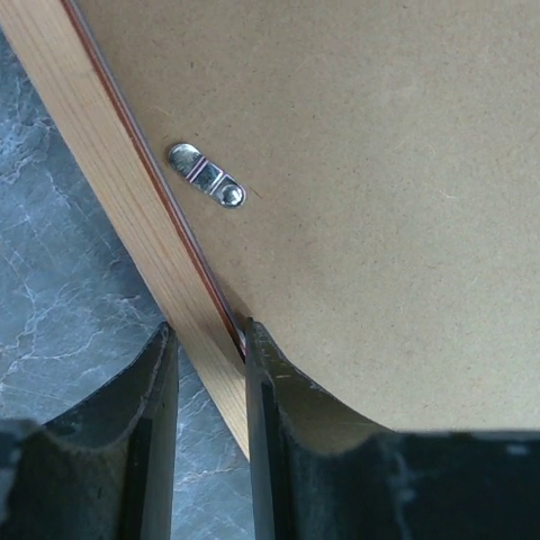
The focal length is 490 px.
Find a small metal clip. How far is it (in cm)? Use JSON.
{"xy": [204, 174], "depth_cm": 13.5}
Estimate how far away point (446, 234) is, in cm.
14.6
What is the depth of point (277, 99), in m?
0.128
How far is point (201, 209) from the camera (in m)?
0.140
